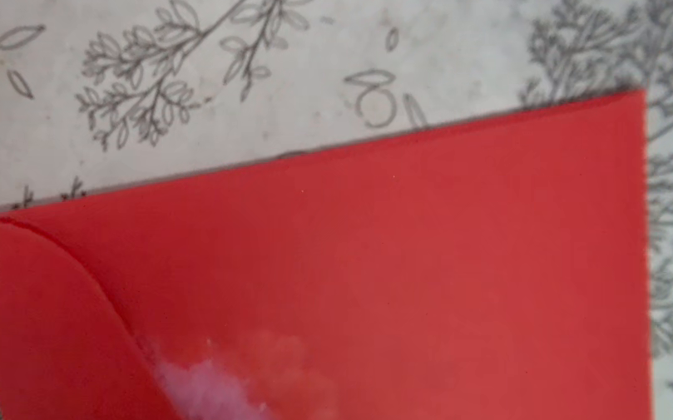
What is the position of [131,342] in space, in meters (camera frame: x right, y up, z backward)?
(-0.034, -0.021, -0.088)

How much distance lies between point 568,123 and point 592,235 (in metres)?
0.018

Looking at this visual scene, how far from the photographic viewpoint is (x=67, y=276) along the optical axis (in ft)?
0.268

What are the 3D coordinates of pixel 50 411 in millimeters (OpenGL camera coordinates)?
(-47, -32, -85)

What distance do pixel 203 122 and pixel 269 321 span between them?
0.111ft

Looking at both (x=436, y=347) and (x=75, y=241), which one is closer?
(x=75, y=241)

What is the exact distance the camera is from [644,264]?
0.360 feet

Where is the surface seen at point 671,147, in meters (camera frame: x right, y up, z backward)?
(0.049, 0.010, -0.106)

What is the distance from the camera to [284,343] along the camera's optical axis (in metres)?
0.098

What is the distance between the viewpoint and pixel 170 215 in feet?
0.282

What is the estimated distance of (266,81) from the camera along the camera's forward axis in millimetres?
85

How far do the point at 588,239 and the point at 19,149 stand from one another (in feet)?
0.301

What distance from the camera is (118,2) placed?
76 mm

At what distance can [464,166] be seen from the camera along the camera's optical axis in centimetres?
9.7

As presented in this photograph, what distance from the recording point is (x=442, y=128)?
0.310 ft

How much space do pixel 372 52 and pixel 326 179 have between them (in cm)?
1.9

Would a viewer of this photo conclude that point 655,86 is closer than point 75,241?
No

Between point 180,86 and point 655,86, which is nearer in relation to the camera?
point 180,86

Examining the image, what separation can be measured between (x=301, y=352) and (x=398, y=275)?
0.066ft

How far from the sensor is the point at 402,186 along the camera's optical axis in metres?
0.095

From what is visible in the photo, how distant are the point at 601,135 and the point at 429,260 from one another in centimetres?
3.1
